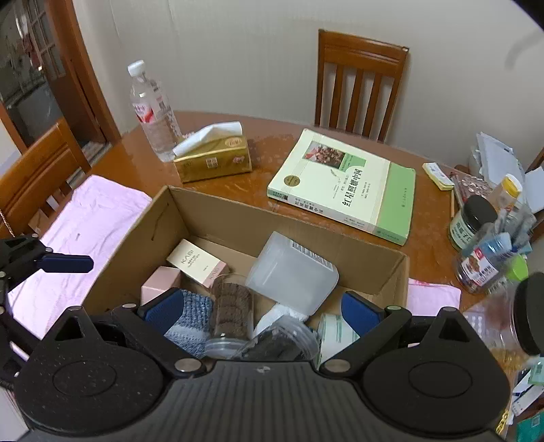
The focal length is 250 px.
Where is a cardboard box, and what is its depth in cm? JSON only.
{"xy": [223, 157], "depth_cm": 42.4}
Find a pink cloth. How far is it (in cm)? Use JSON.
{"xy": [93, 223], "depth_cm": 41.0}
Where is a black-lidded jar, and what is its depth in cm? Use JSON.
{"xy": [476, 212], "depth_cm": 28.6}
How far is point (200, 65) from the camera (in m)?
1.173
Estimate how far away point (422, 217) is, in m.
0.382
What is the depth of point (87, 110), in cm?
159.3
